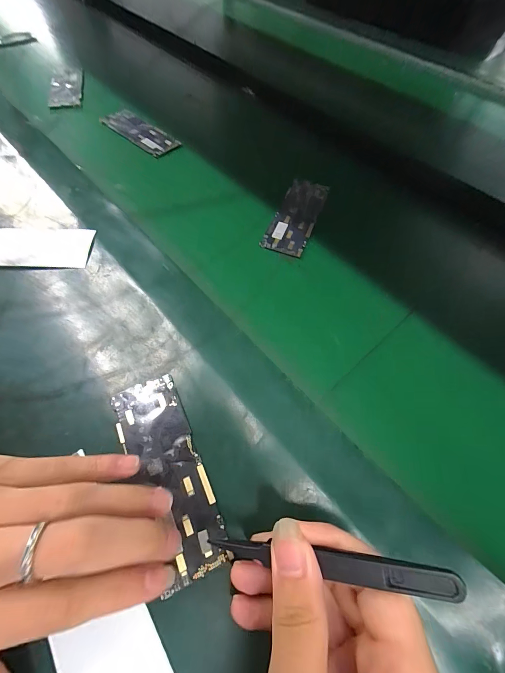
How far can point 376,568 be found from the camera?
0.391 ft

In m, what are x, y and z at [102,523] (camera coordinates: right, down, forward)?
(-0.069, 0.085, 0.131)

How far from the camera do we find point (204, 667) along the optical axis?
0.487 feet

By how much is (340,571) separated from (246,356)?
14.2 centimetres

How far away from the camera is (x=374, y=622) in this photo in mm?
111

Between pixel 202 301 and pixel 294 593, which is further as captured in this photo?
pixel 202 301

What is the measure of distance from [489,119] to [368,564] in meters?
0.703

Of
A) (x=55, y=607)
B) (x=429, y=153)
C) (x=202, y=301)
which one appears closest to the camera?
(x=55, y=607)

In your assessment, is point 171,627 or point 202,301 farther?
point 202,301

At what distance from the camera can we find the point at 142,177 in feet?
1.281

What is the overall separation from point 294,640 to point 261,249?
0.280 meters

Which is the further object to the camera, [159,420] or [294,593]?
[159,420]

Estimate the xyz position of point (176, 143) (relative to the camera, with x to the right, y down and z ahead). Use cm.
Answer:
(-9.9, -25.1, 37.1)

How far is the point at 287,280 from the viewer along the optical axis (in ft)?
1.021

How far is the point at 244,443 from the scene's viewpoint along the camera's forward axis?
19.9 centimetres

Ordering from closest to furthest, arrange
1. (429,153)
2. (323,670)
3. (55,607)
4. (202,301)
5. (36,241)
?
(323,670) → (55,607) → (202,301) → (36,241) → (429,153)

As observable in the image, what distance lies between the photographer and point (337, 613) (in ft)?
0.447

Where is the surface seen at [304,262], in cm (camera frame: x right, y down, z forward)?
(5.4, -7.6, 29.3)

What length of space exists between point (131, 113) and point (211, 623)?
54.3cm

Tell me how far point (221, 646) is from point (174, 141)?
481 millimetres

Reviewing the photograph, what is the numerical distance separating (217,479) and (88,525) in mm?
78

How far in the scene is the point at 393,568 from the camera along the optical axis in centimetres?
11.8

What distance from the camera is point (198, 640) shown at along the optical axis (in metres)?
0.153
